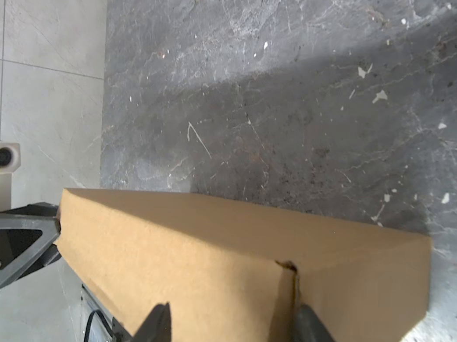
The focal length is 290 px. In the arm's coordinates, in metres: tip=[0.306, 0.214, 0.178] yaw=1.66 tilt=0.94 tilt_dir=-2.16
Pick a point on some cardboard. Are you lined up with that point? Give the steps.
Cardboard: at (194, 251)
Going straight down, the gripper lands at: (234, 317)
Offset right in the picture ~ -0.025 m
Offset up in the picture ~ 0.015 m
Picture right, in the arm's axes = (cos(yaw), sin(yaw)) = (cos(1.66), sin(1.66)) = (-0.089, 0.996)
Picture up, in the arm's axes = (-sin(yaw), cos(yaw)) = (-0.996, -0.089)
Move = offset right * picture right + offset up * picture up = -0.025 * (-0.089, 0.996) + 0.015 * (-0.996, -0.089) = (-0.013, -0.026) m
Target = tip + move = (0.306, 0.214) + (-0.013, -0.026) = (0.293, 0.188) m
Length of the move = sqrt((-0.013)**2 + (-0.026)**2) = 0.029 m
Lined up (within 0.02 m)? 0.029 >= 0.02, so no
